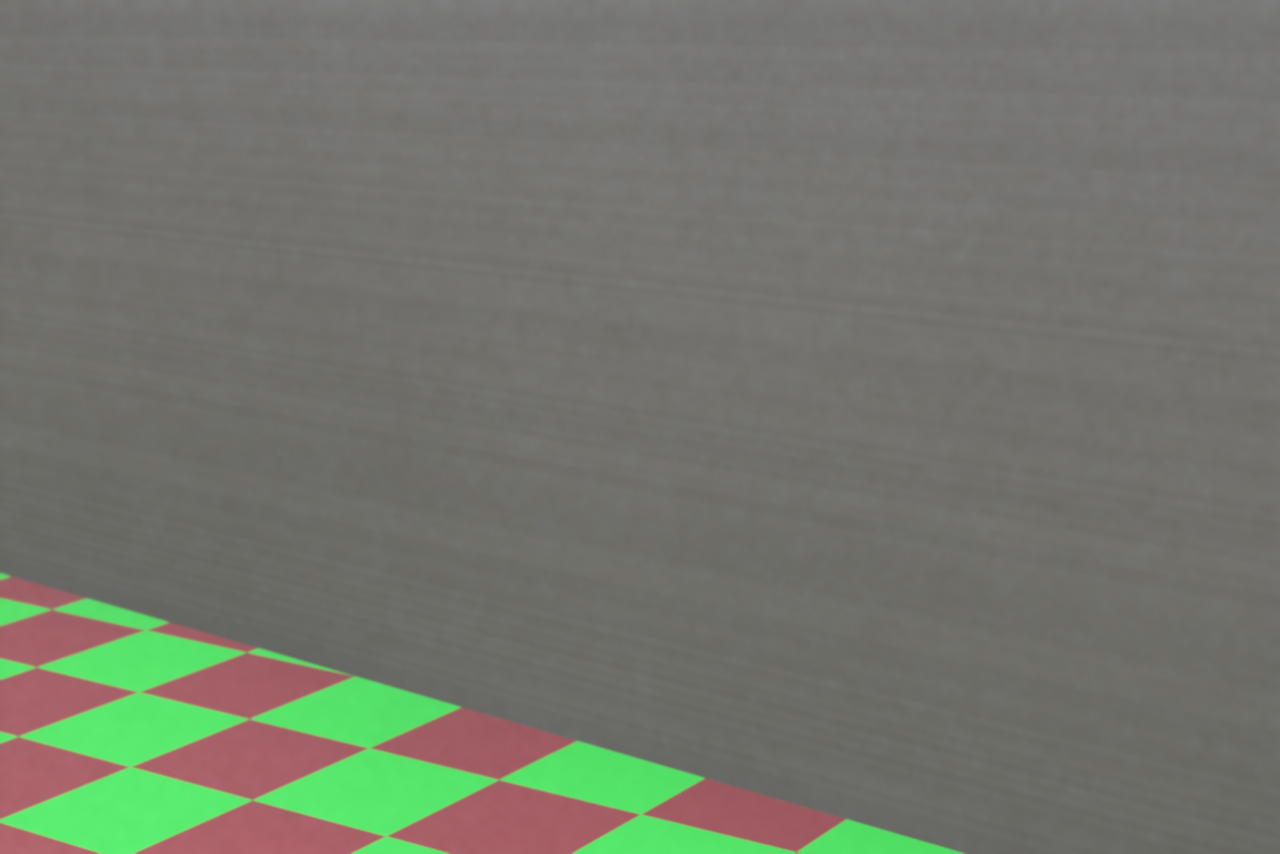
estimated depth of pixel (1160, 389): 17.5 centimetres
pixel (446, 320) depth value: 22.7 centimetres
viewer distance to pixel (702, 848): 19.7 centimetres
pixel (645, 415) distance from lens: 21.1 centimetres
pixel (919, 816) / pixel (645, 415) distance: 4.6 centimetres
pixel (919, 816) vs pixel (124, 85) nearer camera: Pixel (919, 816)
